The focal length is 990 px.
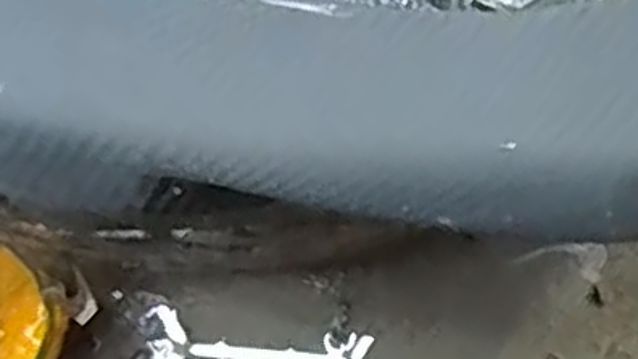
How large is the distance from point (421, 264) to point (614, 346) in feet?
0.391

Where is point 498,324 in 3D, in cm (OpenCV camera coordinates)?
(10.2, 8.2, 55.0)

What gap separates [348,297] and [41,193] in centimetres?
27.4

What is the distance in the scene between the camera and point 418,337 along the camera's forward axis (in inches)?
21.75

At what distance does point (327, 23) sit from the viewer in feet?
1.074

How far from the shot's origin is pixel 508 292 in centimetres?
55.3

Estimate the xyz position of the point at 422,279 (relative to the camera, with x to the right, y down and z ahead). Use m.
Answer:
(0.059, 0.057, 0.555)

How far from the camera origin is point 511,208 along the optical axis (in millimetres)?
299

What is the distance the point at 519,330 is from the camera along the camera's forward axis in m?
0.549

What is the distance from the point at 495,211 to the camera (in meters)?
0.300

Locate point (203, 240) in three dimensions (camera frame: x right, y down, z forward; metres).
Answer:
(-0.047, 0.026, 0.420)

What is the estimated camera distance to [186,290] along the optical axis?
567mm

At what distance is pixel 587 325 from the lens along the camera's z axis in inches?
21.55

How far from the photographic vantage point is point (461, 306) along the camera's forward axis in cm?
55.2
